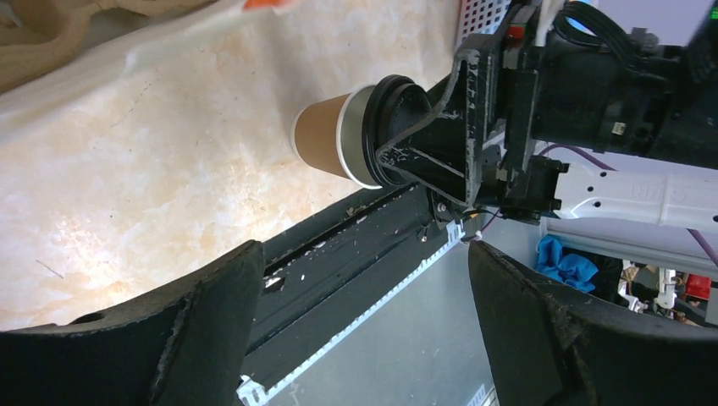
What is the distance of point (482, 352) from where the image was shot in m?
0.70

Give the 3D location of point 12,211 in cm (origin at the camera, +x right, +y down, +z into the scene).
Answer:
(-22.4, 0.5, 23.0)

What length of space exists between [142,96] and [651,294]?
145.9 centimetres

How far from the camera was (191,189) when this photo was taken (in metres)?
0.30

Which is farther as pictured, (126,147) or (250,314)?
(126,147)

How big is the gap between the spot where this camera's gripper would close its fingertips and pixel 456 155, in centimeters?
10.7

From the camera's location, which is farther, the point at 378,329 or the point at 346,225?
the point at 378,329

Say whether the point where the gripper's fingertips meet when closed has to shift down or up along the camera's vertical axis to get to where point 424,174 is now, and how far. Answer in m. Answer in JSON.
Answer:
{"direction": "up", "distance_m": 0.039}

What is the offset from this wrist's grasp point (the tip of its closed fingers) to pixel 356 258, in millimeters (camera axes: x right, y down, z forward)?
(-11, 47, 293)

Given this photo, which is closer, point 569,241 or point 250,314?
point 250,314

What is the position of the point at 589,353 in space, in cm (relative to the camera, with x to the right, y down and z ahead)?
(4.3, 2.9, 6.9)

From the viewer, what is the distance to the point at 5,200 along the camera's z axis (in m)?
0.23

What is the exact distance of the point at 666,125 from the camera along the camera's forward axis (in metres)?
0.17

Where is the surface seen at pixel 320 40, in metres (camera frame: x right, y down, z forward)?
(-0.045, -0.164, 0.367)

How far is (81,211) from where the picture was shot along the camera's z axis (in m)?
0.25

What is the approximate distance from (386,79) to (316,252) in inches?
7.97

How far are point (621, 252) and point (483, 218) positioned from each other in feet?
1.17

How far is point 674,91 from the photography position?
0.538 ft

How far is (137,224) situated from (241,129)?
0.375ft

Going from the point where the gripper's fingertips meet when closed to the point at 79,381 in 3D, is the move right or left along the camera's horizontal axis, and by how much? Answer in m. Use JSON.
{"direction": "left", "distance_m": 0.043}

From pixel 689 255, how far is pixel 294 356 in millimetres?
728

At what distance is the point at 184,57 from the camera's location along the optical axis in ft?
0.93

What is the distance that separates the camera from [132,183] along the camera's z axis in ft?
0.90

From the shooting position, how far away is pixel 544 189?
45.5 centimetres

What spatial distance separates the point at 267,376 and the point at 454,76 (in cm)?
34.2

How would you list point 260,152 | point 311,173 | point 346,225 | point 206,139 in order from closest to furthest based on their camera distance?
point 206,139 → point 260,152 → point 311,173 → point 346,225

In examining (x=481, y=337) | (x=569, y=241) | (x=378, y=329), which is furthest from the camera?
(x=569, y=241)
